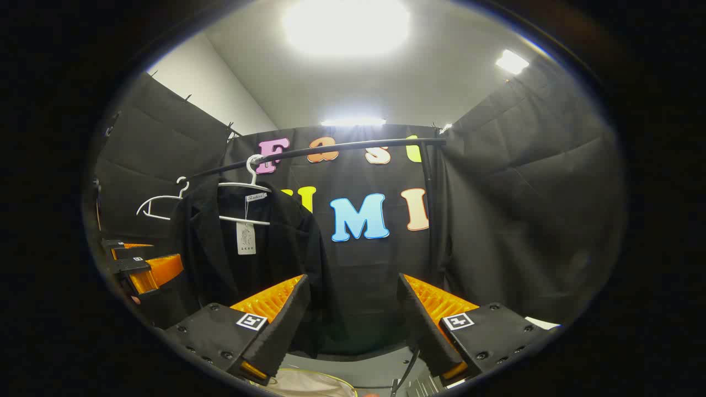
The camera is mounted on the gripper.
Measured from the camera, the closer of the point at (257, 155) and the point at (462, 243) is the point at (257, 155).
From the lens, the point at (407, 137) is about 1294 mm away.
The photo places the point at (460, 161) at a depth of 933 mm.
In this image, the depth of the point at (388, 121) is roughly 2801 mm.
